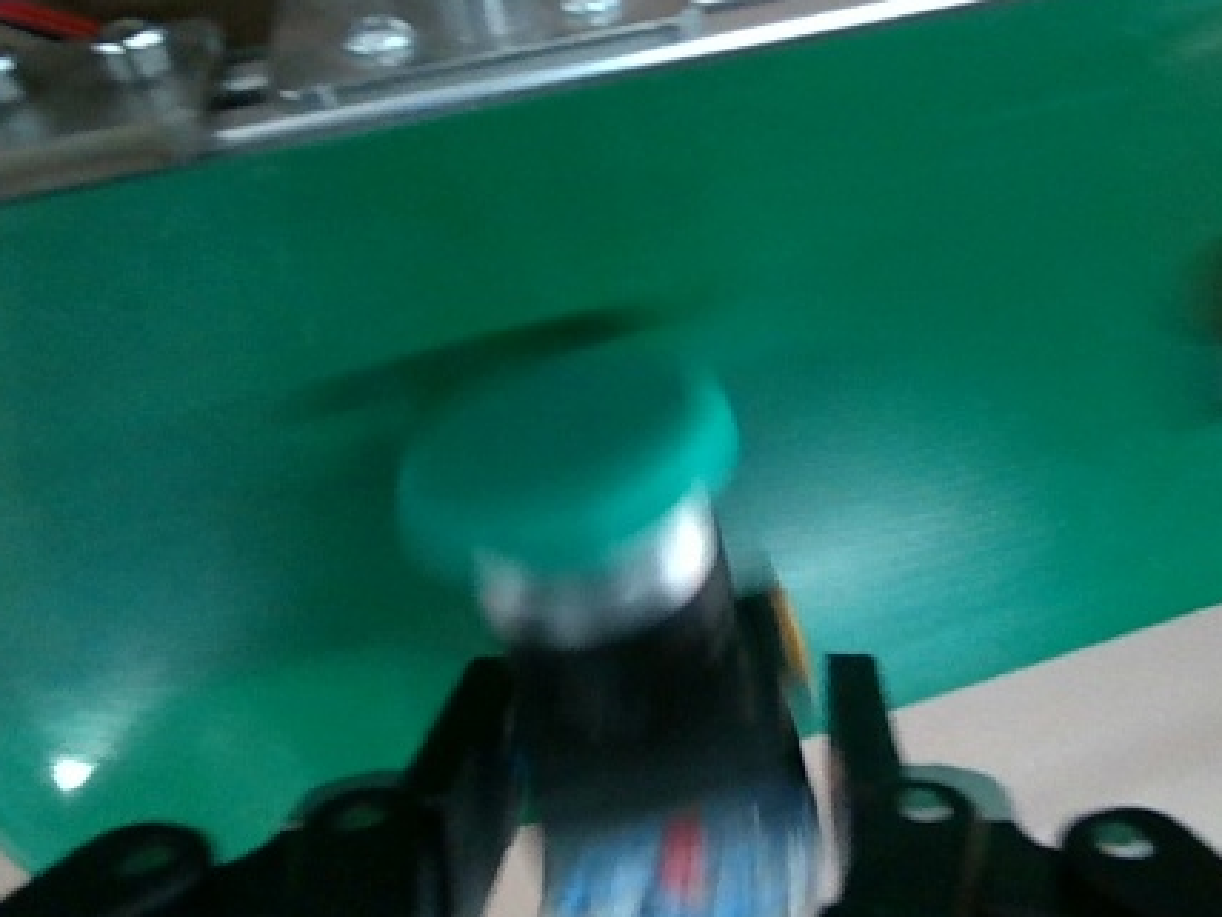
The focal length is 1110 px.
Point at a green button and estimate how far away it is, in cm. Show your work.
Location: (572, 469)
Edge pixels: (398, 519), (732, 419)
Apparent size = sqrt((732 - 398)^2 + (519 - 419)^2) = 349 px
True size ≈ 4.1 cm
Distance = focal length * true size / apparent size = 1110 * 4.1 / 349 = 13.0 cm
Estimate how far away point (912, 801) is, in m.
0.116
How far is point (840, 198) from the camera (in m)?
0.145
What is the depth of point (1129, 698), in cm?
40.4
